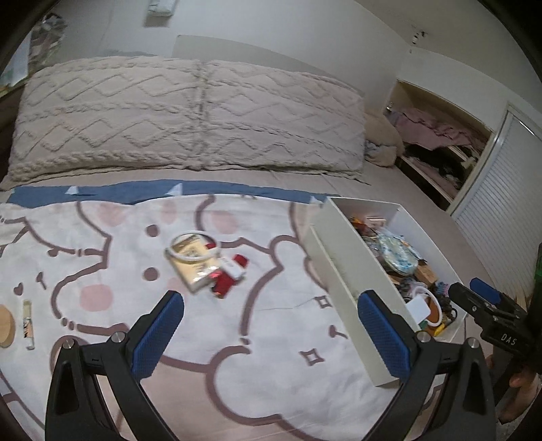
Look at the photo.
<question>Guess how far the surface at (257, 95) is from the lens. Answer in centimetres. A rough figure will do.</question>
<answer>56 centimetres</answer>
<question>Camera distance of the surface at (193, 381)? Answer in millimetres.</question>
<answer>180 millimetres</answer>
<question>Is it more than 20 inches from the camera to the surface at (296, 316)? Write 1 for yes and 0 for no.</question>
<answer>0</answer>
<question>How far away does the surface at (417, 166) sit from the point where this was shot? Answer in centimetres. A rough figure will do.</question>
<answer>105 centimetres</answer>
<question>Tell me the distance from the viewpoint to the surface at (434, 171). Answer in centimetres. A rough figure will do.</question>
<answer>98 centimetres</answer>
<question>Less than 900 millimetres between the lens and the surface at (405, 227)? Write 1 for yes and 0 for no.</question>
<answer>1</answer>
